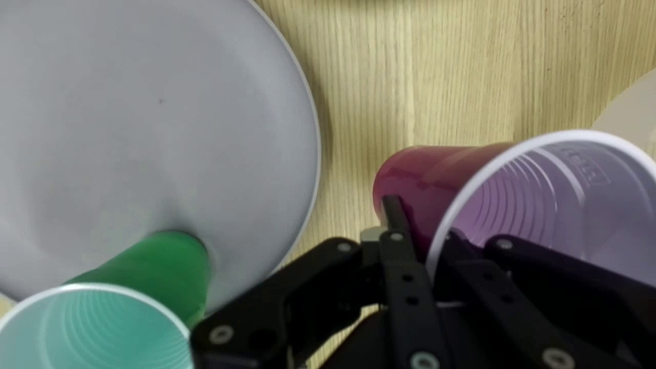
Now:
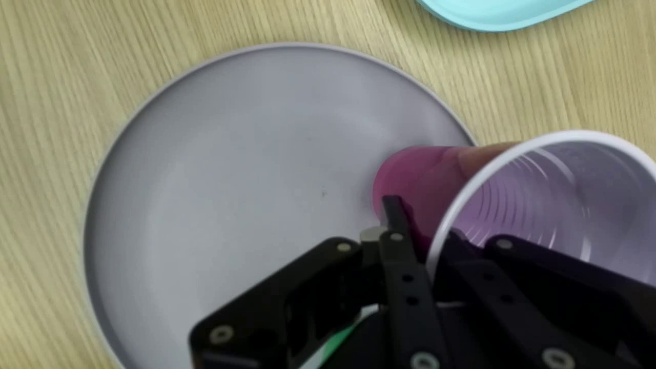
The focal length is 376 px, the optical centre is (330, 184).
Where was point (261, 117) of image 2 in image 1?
out of view
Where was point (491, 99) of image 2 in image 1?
[345, 44]
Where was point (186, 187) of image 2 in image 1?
[21, 42]
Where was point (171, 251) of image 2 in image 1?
out of view
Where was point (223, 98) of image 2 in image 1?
out of view
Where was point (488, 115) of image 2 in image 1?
[339, 59]
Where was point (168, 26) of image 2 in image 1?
out of view
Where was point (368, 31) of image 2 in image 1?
out of view
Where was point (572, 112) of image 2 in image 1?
[414, 79]
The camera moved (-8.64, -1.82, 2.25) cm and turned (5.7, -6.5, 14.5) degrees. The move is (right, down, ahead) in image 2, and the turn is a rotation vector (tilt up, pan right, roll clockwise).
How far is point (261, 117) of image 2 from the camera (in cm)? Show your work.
Same point in image 1: out of view, so can't triangulate
Estimated depth: about 23.6 cm
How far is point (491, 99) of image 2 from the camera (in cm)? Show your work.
Same point in image 1: (345, 44)
Lens distortion: small
Without the rotation = (345, 44) rotated by (-5.7, 6.5, -14.5) degrees = (356, 80)
Shift in x = 356 - 491 = -135 px
Pixels from centre = 356 - 330 = 26 px
Depth = (focal length * move right - pixels from centre * move ahead) / shift = (376 * (-8.64) - 26 * 2.25) / (-135) = (-3248.64 - 58.5) / (-135) = -3307.14 / (-135) = 24.5 cm
